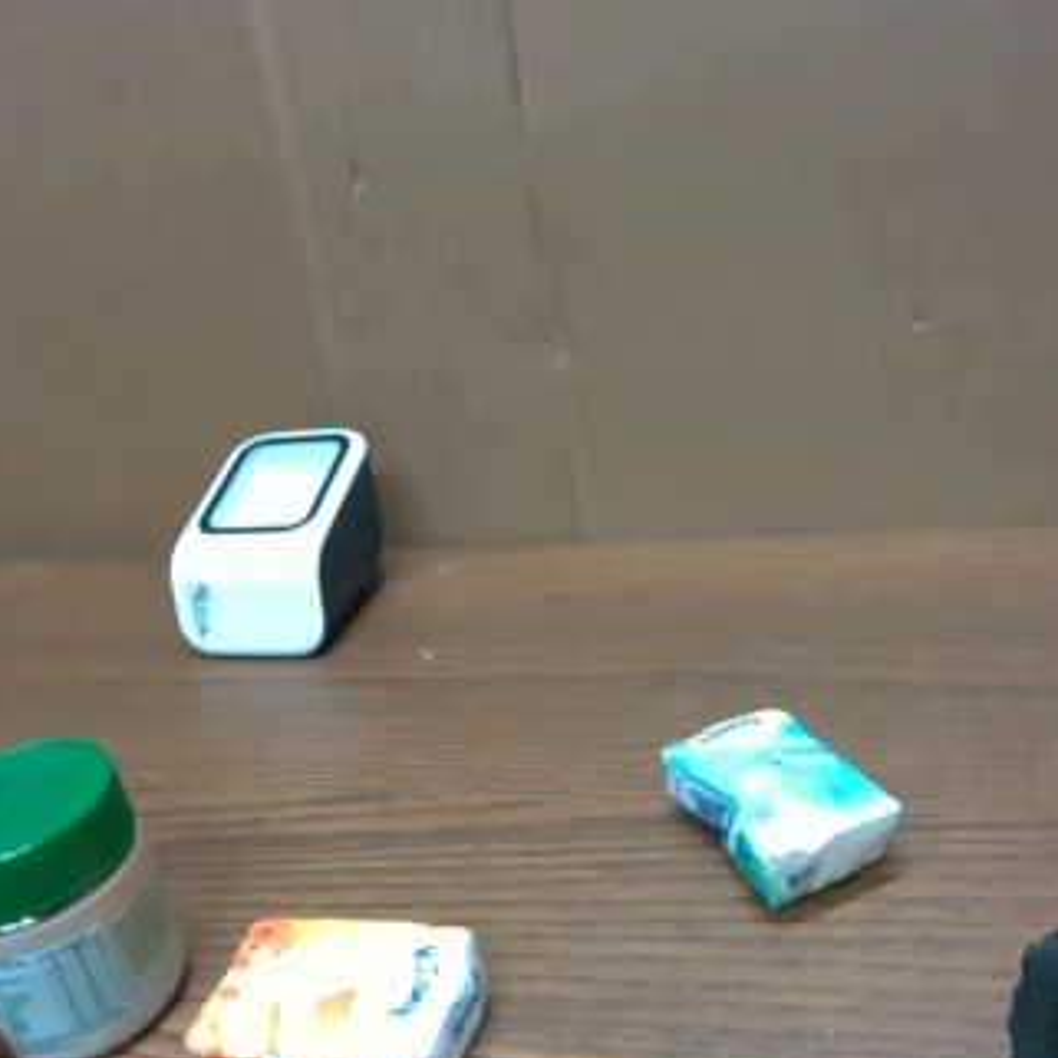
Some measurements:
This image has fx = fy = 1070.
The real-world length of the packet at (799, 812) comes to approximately 7.2 centimeters.
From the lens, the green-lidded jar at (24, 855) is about 30.4 centimeters away.
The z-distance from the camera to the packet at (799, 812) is 34.6 centimeters.
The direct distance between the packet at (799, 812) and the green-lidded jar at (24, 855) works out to 23.6 centimeters.
